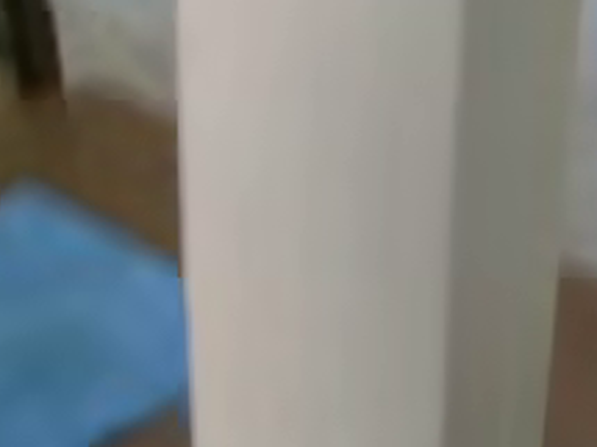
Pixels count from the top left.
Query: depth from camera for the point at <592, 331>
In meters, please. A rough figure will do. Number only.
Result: 0.55
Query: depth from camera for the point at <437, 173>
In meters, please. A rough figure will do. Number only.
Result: 0.06
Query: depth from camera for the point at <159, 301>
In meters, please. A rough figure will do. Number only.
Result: 0.61
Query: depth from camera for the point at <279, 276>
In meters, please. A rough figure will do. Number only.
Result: 0.06
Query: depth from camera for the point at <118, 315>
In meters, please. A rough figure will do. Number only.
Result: 0.60
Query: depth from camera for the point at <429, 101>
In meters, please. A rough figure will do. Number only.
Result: 0.06
